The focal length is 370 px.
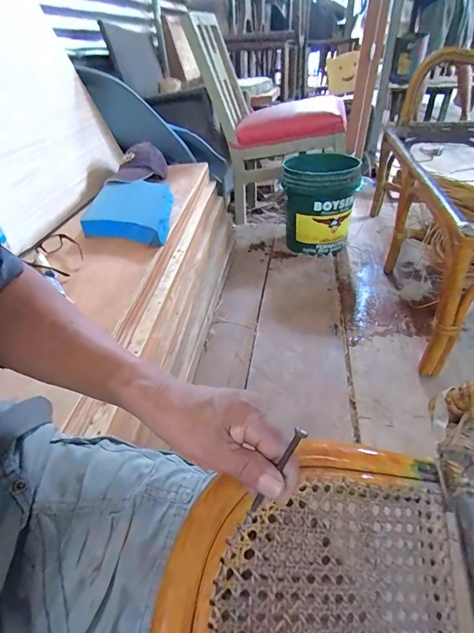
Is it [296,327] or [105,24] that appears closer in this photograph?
[296,327]

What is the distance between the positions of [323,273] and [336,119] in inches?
26.67

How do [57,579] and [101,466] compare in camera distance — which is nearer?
[57,579]

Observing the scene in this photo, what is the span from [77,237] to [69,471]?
77.3cm

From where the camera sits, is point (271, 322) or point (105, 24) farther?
point (105, 24)

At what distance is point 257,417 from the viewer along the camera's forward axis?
0.268m

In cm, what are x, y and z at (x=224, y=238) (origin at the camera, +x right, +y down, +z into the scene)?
(-4.8, -29.9, 142.5)

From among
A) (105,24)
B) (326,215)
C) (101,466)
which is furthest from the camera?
(105,24)

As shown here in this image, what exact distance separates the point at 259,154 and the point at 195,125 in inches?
13.76

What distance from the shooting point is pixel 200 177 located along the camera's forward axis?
52.67 inches

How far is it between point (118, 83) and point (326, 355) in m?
1.219

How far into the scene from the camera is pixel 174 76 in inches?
86.57

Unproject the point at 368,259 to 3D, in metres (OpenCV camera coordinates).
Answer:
(0.544, -0.233, 1.518)

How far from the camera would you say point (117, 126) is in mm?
1489

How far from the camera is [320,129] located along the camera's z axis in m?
1.644

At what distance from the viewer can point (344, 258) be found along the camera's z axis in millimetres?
1586

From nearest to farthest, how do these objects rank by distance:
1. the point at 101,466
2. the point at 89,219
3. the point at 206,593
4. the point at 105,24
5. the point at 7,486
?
the point at 206,593 < the point at 7,486 < the point at 101,466 < the point at 89,219 < the point at 105,24

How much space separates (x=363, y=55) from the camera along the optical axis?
229.8cm

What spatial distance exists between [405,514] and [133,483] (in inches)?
10.37

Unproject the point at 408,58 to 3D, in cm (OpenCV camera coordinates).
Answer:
(89.9, -134.8, 194.8)

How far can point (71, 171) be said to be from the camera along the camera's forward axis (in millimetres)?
1234

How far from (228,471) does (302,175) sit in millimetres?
1278

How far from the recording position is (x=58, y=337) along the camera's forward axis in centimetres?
30.2
